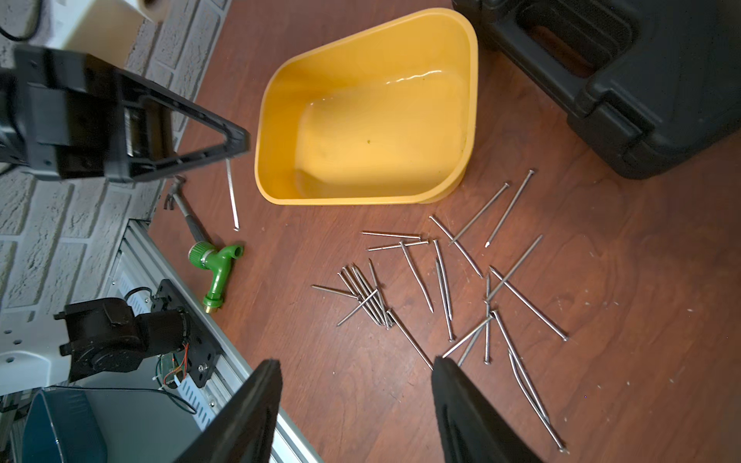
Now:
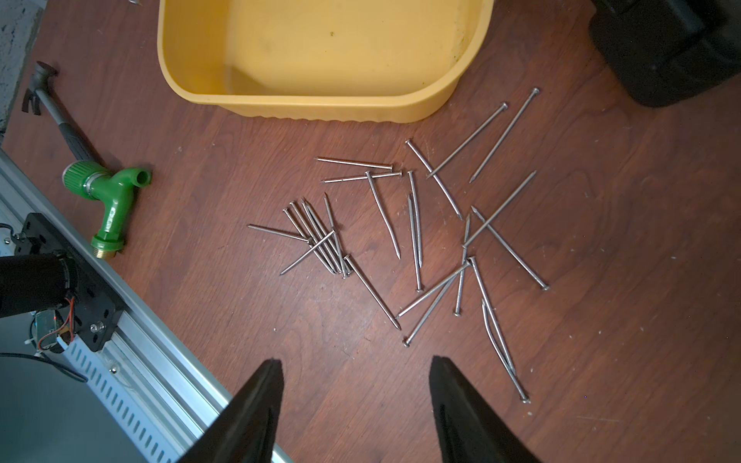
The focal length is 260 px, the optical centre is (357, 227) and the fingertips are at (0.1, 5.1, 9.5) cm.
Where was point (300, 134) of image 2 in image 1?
[348, 214]
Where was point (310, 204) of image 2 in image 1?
[358, 268]
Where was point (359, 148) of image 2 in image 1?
[393, 222]
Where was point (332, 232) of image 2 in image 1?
[376, 290]
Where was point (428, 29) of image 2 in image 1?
[439, 132]
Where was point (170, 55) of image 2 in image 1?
[261, 170]
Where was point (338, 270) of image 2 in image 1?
[382, 322]
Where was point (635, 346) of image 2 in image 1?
[668, 398]
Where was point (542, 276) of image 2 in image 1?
[562, 327]
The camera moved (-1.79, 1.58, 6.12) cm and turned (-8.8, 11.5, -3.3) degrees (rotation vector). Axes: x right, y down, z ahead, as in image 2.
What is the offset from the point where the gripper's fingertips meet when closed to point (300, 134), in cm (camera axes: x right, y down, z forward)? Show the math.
In image 1: (348, 214)
Lens distortion: small, but non-square pixels can throw off triangulation
Estimated depth ≈ 24.1 cm
Right of the camera ≈ -5.3 cm
Down from the camera ≈ -8.0 cm
From the fingertips = (right, down, depth) - fingertips = (-5.3, -8.0, 24.1) - (0.1, 5.1, 9.5) = (-5.4, -13.1, 14.6) cm
Between the fingers? no
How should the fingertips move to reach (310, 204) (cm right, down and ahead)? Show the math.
In image 1: (358, 268)
Lens distortion: small, but non-square pixels can throw off triangulation
Estimated depth ≈ 23.9 cm
Right of the camera = (x - centre x) · depth / focal length = (310 - 357) · 23.9 / 260 = -4.3 cm
Down from the camera = (y - centre y) · depth / focal length = (204 - 227) · 23.9 / 260 = -2.1 cm
From the fingertips = (right, down, depth) - fingertips = (-4.3, -2.1, 23.9) - (0.1, 5.1, 9.5) = (-4.4, -7.2, 14.4) cm
Between the fingers? no
